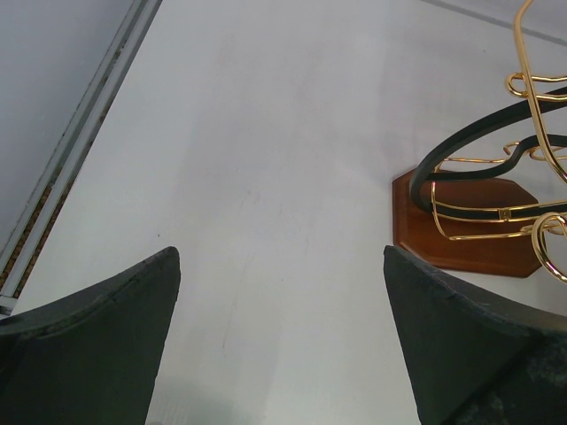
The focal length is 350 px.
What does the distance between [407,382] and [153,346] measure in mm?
362

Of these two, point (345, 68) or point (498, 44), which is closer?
point (345, 68)

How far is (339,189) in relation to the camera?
1.495 feet

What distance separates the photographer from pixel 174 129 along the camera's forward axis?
0.45 metres

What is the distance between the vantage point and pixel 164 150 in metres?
0.44

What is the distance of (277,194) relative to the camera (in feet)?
1.45

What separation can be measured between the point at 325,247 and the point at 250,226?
97 millimetres

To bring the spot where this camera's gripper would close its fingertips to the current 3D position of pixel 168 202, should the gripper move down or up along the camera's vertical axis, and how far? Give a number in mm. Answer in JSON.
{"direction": "up", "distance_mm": 32}

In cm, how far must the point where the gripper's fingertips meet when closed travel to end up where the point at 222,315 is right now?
26.5

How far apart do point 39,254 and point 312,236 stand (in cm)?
31.8

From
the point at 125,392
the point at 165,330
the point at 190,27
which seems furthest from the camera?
the point at 190,27

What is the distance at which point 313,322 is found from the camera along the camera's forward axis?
39.8 cm

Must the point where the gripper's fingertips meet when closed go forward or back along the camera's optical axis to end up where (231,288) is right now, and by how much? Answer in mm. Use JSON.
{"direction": "forward", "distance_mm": 248}

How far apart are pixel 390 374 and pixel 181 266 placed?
0.27 metres

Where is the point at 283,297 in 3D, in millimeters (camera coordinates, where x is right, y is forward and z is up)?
(-4, 402, -98)

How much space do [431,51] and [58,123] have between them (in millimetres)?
568

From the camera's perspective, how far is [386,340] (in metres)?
0.40

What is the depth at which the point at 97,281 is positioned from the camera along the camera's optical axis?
379mm

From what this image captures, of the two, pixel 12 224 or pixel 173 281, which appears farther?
pixel 12 224

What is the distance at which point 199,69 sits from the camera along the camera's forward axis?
483mm

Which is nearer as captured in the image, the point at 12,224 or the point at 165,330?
the point at 165,330

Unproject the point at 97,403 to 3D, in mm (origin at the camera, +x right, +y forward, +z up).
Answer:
(-46, 84, -47)

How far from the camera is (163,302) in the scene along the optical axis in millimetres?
128

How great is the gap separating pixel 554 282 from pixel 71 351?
0.56 m

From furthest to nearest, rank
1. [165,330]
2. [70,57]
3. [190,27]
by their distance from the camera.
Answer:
[190,27] > [70,57] > [165,330]

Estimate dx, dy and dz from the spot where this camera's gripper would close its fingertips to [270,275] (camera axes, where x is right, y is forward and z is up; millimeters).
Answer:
(-16, 259, -56)

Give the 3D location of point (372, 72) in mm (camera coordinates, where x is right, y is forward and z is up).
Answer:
(133, 527, 217)
